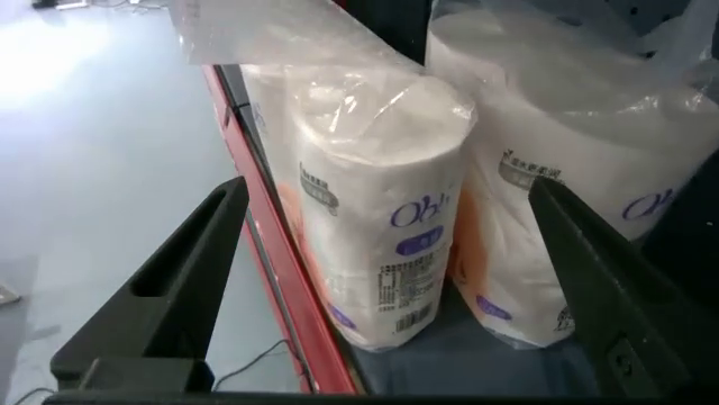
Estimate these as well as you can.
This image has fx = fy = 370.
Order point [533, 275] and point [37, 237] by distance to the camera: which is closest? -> point [533, 275]
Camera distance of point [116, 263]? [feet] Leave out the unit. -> 4.0
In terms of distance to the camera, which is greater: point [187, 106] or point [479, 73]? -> point [187, 106]
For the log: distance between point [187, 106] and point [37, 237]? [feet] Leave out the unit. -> 2.4
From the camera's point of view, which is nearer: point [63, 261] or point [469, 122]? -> point [469, 122]
